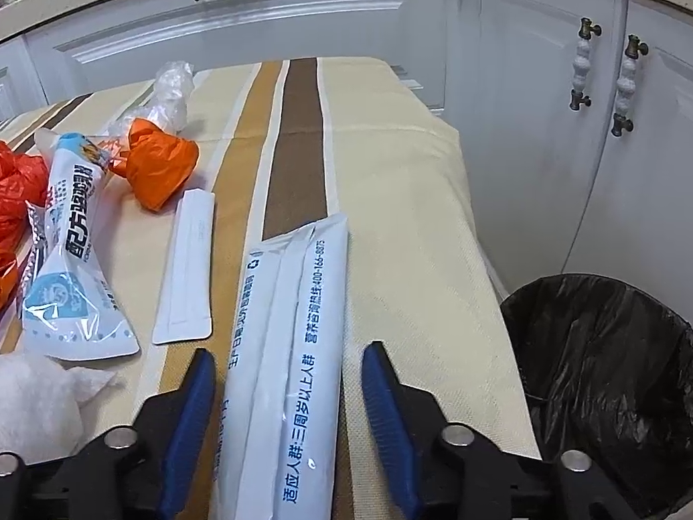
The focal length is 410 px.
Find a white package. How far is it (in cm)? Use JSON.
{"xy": [183, 315], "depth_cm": 15.0}
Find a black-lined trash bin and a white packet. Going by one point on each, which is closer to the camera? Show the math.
Black-lined trash bin: pixel (618, 379), depth ≈ 32.2 cm
White packet: pixel (272, 494), depth ≈ 8.0 cm
Compare the depths: 8.0 < 32.2
Closer to the camera: white packet
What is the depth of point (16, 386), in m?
0.095
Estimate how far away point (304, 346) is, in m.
0.110
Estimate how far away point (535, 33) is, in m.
0.437
